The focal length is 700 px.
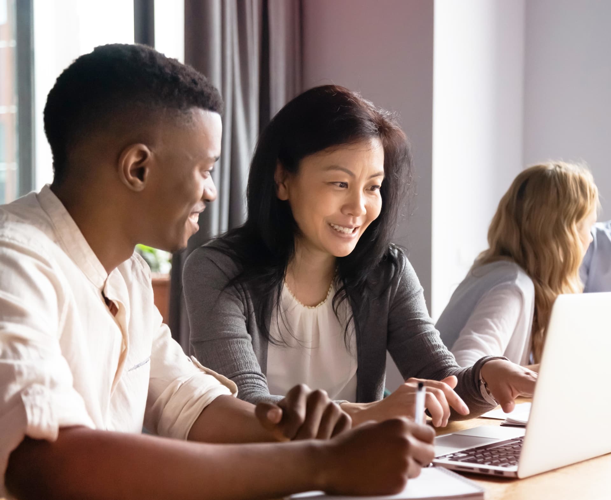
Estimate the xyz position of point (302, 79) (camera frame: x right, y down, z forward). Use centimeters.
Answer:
(-2, -82, 335)

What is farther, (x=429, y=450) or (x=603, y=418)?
(x=603, y=418)

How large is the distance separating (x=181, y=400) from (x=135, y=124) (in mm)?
453

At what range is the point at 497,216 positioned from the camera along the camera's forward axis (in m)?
2.32

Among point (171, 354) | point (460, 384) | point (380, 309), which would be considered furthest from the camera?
point (380, 309)

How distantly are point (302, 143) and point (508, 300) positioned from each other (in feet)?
2.78

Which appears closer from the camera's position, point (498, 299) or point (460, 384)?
point (460, 384)

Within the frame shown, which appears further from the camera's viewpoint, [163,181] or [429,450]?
[163,181]

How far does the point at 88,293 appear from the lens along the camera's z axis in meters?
0.90

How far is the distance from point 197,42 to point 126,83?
1.98 meters

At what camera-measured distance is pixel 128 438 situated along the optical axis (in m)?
0.69

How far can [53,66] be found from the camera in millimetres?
2910

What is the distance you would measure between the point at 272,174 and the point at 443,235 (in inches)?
64.2

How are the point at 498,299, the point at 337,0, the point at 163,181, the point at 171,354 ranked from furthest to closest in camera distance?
the point at 337,0
the point at 498,299
the point at 171,354
the point at 163,181

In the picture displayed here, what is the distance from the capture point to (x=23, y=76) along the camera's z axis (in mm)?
2748

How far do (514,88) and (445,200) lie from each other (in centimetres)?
91

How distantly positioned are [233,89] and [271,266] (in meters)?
1.52

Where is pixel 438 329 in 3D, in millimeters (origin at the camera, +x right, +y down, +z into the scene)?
(422, 250, 2207)

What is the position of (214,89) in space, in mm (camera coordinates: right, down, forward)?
(-133, -236, 1025)

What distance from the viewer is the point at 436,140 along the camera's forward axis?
3.00 meters

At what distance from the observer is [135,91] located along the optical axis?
0.92 metres

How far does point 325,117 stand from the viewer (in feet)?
5.03

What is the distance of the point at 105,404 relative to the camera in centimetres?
96
